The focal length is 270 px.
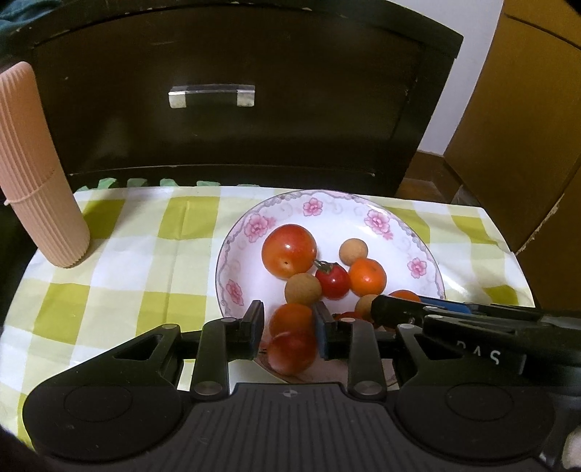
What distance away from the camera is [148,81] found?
0.23 m

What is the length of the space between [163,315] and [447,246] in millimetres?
290

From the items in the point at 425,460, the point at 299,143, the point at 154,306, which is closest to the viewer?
the point at 425,460

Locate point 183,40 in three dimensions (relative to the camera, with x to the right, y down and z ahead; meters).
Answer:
(-0.106, -0.206, 0.198)

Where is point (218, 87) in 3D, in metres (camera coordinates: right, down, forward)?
(-0.074, -0.166, 0.242)

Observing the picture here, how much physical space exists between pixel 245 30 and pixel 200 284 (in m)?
0.25

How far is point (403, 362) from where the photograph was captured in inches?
3.16

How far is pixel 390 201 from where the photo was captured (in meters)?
0.30

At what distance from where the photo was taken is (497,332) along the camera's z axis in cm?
7.0

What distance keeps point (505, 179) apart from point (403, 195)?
0.35m

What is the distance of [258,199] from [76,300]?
8.16 inches

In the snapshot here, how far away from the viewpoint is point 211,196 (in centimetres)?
27.6

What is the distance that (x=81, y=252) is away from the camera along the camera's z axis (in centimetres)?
20.4

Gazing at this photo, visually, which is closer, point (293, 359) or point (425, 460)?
point (425, 460)

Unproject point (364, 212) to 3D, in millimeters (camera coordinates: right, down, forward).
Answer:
(73, -33, 256)

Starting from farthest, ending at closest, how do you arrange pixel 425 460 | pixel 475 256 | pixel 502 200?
pixel 502 200 → pixel 475 256 → pixel 425 460

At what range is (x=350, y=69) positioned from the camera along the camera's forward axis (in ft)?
0.81

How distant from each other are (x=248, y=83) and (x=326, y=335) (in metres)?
0.26

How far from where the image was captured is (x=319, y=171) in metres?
0.36

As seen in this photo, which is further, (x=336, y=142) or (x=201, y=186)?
(x=336, y=142)

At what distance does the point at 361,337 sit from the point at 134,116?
0.32m

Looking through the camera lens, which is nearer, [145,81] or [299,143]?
[145,81]

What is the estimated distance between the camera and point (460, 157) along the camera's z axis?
737 millimetres
